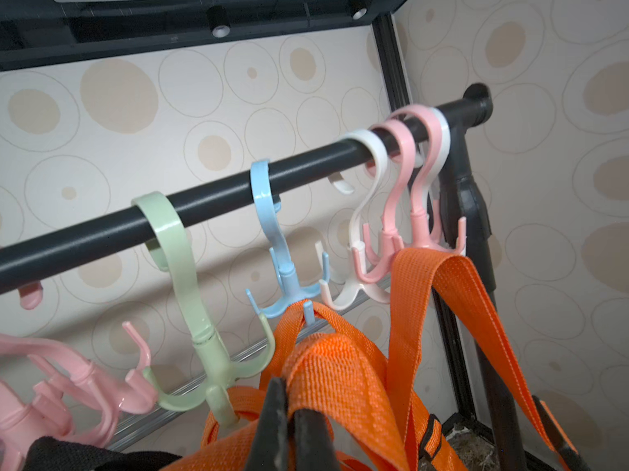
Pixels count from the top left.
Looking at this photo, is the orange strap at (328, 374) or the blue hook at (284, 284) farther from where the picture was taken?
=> Of the pair the orange strap at (328, 374) and the blue hook at (284, 284), the one farther out is the blue hook.
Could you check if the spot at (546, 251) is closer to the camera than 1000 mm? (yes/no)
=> yes
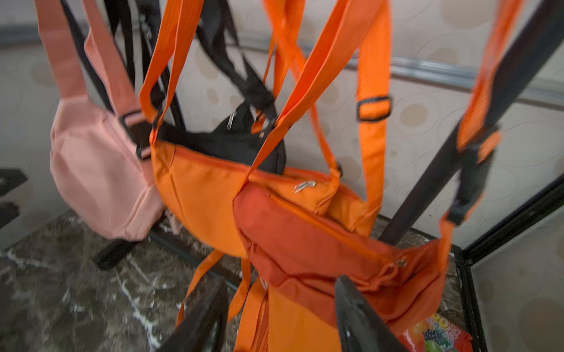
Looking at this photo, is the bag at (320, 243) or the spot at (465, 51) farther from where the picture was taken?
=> Of the pair the bag at (320, 243) and the spot at (465, 51), the one farther out is the spot at (465, 51).
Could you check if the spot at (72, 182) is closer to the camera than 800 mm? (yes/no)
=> yes
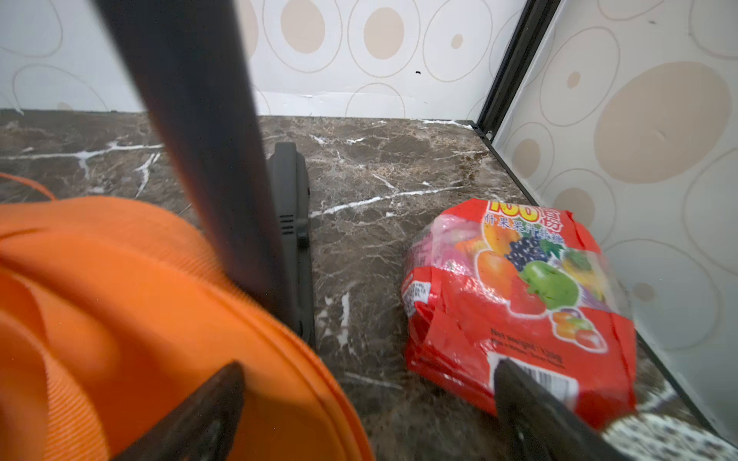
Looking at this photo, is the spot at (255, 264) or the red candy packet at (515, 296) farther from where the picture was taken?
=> Of the pair the spot at (255, 264) and the red candy packet at (515, 296), the one farther out is the red candy packet at (515, 296).
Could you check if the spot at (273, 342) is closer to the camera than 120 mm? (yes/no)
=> yes
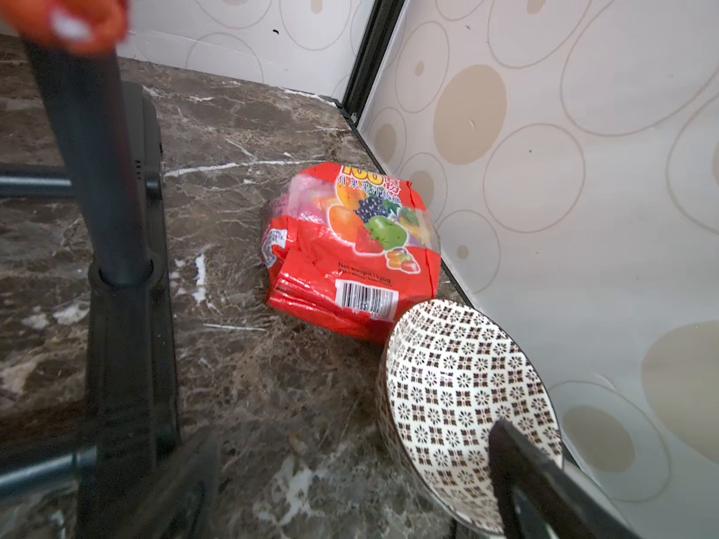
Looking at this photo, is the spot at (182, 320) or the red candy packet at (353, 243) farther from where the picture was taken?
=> Of the pair the spot at (182, 320) and the red candy packet at (353, 243), the one farther out is the red candy packet at (353, 243).
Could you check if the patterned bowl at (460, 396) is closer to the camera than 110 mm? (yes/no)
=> no
